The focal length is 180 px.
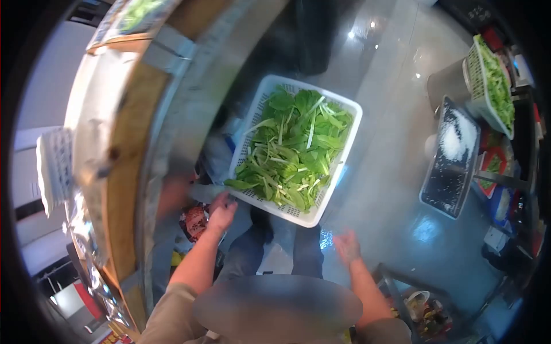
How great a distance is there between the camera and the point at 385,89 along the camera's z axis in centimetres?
85.1

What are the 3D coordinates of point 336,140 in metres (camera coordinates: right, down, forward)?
(0.201, -0.150, 0.639)

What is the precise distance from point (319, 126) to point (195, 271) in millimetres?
612

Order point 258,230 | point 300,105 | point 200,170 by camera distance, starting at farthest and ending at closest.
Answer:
point 258,230 > point 200,170 > point 300,105

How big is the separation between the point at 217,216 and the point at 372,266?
1205 mm

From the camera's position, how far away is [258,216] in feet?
3.423

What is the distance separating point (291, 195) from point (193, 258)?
47.4 centimetres

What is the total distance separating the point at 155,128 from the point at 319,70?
85.7cm

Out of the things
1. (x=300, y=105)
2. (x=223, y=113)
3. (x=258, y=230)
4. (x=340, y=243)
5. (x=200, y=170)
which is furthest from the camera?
(x=258, y=230)

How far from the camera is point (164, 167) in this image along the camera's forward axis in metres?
0.284

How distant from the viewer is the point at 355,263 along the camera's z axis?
0.413 meters

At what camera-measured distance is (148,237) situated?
306 mm

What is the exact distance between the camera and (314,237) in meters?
0.863

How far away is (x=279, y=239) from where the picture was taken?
44.16 inches

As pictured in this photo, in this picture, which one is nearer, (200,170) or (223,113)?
(223,113)

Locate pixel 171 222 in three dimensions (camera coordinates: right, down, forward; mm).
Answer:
(-306, 116, 407)

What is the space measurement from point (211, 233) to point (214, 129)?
51.4 centimetres

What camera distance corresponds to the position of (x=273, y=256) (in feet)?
3.787

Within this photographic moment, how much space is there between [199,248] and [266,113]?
0.543 m

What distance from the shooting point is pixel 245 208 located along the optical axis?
128.7cm

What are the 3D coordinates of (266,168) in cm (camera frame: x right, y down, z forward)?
(-6.5, -4.5, 69.5)

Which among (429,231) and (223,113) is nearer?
(223,113)
